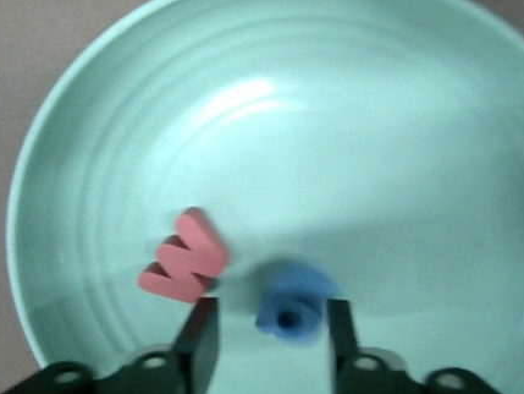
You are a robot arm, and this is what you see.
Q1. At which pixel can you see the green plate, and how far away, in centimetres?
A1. [419, 82], 15.6cm

